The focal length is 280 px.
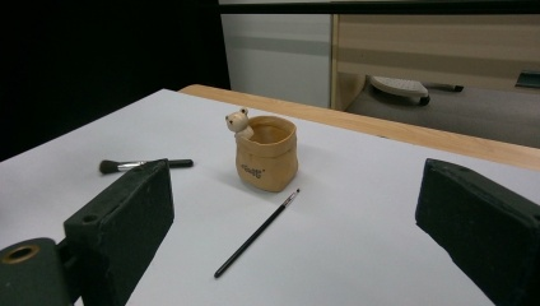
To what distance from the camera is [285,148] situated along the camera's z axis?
33.0cm

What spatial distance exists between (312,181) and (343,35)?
4.171 ft

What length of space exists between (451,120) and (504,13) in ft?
2.920

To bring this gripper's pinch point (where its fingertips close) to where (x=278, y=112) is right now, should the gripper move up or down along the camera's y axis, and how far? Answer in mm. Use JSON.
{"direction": "up", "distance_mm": 92}

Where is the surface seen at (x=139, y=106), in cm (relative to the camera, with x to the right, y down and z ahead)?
(-30.3, -10.8, 64.3)

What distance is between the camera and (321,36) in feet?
4.775

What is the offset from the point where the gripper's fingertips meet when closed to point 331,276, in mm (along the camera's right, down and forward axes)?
(50, 110, 148)

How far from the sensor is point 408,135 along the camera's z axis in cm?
47.6

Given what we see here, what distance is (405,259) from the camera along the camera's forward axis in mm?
267

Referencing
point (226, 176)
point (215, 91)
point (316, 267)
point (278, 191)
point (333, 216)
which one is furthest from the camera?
point (215, 91)

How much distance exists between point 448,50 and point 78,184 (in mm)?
1453

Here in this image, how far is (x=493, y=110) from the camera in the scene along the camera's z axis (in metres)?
1.672

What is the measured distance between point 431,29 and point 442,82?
254 millimetres

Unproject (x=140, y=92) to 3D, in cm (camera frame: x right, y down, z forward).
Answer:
(-62.5, -29.3, 134.1)

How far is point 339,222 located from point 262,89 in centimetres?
157.9

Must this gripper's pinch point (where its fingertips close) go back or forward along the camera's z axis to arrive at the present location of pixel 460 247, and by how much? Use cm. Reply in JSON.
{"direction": "back", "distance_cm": 3.4}

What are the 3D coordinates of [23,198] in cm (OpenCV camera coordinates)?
(-35.6, 6.6, 39.8)

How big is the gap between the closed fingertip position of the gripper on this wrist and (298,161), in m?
0.305

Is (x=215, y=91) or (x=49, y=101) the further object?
(x=49, y=101)

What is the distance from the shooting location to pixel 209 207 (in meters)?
0.351

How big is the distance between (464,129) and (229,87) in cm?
139.0

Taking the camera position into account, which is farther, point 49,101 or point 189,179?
point 49,101

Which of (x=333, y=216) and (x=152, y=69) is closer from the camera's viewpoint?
(x=333, y=216)

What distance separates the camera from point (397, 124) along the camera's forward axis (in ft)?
1.678

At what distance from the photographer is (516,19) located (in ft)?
3.439

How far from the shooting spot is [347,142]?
0.444 metres

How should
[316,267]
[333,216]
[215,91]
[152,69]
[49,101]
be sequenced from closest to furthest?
[316,267]
[333,216]
[215,91]
[49,101]
[152,69]
